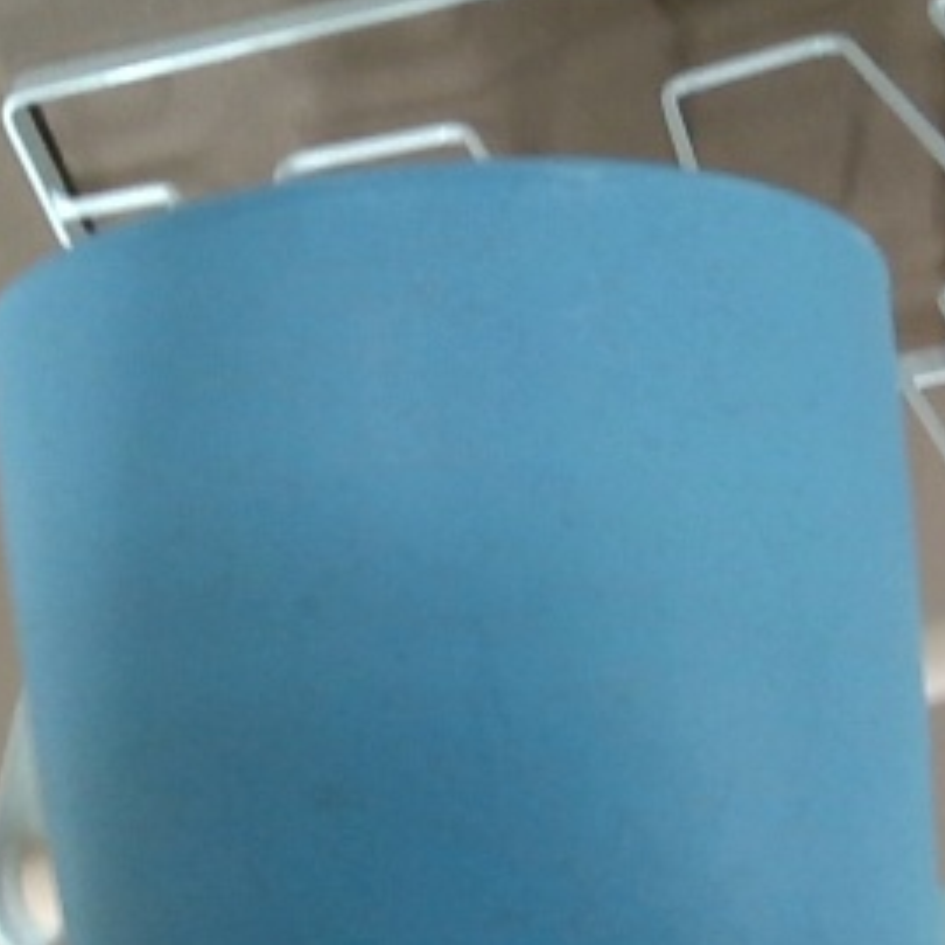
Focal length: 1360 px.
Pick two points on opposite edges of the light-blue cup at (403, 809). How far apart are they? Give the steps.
Actual size ≈ 6.4 cm
Edge pixels: (52, 840), (928, 765)
Apparent size = √((928 - 52)² + (840 - 765)²) = 879 px
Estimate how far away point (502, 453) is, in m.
0.08
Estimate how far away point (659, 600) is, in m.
0.09
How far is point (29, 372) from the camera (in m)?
0.09
